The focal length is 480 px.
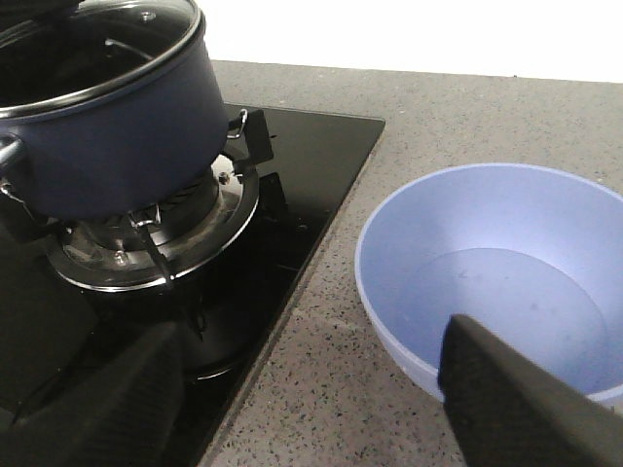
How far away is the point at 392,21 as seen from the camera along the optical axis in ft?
1.650

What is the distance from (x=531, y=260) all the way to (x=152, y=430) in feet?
0.850

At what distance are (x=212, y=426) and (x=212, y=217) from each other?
6.37 inches

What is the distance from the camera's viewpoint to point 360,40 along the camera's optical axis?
531 mm

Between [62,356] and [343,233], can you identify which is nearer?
[62,356]

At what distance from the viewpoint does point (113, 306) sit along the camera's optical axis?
0.334 m

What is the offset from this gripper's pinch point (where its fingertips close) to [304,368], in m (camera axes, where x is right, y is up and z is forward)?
(-0.007, -0.055, 0.169)

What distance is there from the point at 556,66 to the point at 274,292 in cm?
36.2

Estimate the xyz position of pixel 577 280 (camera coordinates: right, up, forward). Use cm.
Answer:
(14.5, -3.2, 26.5)

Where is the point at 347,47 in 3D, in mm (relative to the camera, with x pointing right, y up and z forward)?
(36, 200, 543)

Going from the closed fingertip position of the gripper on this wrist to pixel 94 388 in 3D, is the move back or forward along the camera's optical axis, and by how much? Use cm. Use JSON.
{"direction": "back", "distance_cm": 3.5}

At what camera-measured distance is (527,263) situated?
295 millimetres

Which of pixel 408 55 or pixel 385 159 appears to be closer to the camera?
pixel 385 159

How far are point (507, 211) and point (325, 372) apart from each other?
0.486 ft

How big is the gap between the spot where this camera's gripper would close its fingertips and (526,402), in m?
0.052

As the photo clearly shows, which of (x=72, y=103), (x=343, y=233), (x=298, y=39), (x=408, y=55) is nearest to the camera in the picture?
(x=72, y=103)

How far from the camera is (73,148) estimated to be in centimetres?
26.6

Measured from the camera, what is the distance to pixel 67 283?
357mm

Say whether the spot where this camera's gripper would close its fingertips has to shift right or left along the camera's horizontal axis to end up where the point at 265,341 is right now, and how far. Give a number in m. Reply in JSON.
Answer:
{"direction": "left", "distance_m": 0.032}

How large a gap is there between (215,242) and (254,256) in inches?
1.24

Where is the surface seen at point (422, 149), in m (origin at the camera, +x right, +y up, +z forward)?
(0.096, 0.066, 0.426)

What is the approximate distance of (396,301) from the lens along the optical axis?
0.942ft

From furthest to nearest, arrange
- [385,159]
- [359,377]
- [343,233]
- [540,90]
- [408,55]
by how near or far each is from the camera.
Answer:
[408,55] → [540,90] → [385,159] → [343,233] → [359,377]

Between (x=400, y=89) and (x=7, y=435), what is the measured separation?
48.6cm

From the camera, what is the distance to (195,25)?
0.979 feet

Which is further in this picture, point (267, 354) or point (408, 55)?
point (408, 55)

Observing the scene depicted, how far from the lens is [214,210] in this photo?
0.379 metres
